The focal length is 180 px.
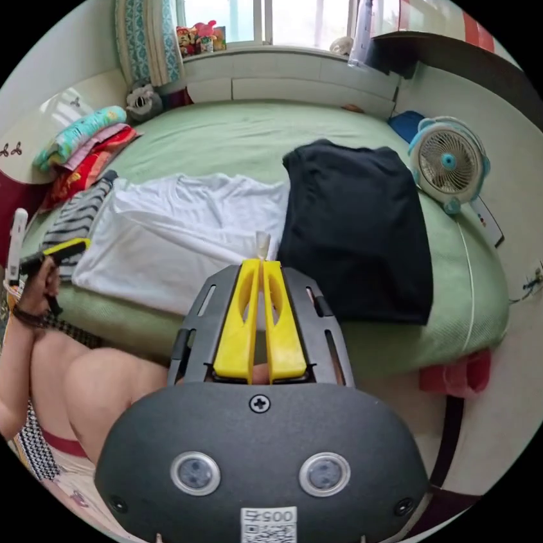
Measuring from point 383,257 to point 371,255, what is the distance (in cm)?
2.0

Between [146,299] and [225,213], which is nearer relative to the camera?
[146,299]

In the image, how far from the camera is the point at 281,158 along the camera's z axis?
1.507 feet

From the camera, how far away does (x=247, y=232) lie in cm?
32.8

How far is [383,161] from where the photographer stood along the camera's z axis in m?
0.28

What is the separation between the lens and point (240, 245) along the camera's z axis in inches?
12.44

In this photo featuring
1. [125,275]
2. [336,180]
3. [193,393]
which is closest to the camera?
[193,393]

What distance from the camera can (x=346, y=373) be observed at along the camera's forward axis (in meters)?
0.06

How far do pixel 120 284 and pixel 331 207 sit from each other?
398mm

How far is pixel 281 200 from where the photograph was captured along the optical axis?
14.64 inches

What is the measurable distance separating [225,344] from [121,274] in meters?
0.36

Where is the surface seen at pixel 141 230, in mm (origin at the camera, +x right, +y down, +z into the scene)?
(-292, -91, 332)

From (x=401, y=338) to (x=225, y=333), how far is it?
0.31 meters

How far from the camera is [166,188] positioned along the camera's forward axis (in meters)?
0.40

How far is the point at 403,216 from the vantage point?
0.771 feet

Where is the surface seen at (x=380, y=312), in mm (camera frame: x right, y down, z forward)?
(132, 50, 191)

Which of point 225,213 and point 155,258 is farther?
point 225,213

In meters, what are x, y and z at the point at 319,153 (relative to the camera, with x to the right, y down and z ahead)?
(0.083, -0.202, 0.266)

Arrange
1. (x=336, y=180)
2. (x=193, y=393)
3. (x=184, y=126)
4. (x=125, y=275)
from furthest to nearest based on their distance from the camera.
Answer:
(x=184, y=126)
(x=125, y=275)
(x=336, y=180)
(x=193, y=393)

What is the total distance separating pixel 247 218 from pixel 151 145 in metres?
0.71

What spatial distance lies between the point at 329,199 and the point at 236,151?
427 millimetres

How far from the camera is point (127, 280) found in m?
0.28

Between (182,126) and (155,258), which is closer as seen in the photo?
(155,258)
